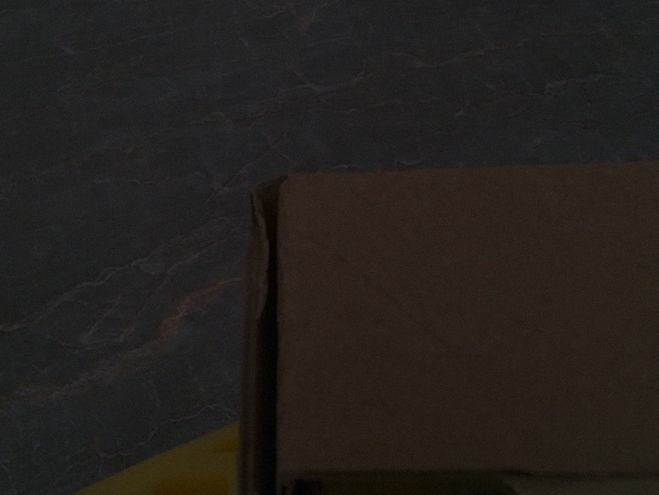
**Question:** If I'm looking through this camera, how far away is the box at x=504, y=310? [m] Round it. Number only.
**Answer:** 0.05

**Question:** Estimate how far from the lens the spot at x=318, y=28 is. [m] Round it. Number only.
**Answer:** 0.32

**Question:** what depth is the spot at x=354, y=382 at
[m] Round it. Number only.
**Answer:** 0.05

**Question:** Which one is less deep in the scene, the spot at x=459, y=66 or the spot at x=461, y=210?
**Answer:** spot at x=461, y=210

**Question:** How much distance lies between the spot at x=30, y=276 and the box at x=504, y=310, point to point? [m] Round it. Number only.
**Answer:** 0.21

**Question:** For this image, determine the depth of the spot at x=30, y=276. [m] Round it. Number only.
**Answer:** 0.22

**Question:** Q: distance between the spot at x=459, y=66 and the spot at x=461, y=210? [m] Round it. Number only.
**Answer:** 0.26

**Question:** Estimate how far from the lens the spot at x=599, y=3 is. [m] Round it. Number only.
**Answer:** 0.34

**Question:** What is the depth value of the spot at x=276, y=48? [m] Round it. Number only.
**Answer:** 0.31

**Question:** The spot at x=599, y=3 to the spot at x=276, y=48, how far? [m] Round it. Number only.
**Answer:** 0.19

